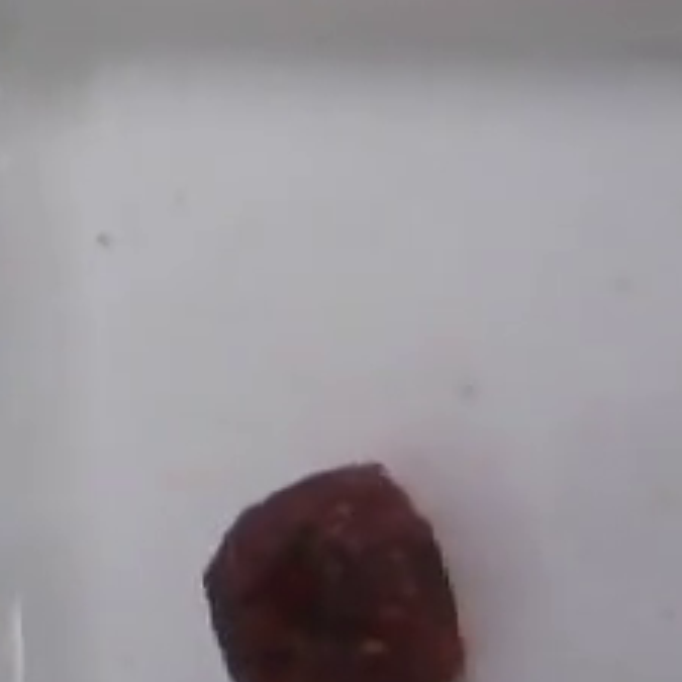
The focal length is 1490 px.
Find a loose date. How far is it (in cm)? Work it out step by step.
Pixel: (334, 604)
Opposite edges: (223, 651), (447, 576)
Apparent size = √((447 − 223)² + (651 − 576)²) = 236 px
Physical size ≈ 2.6 cm
Depth = focal length × physical size / apparent size = 1490 × 2.6 / 236 = 16.4 cm
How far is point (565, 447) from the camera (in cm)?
16.0
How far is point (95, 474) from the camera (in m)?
0.191
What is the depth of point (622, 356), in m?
0.155
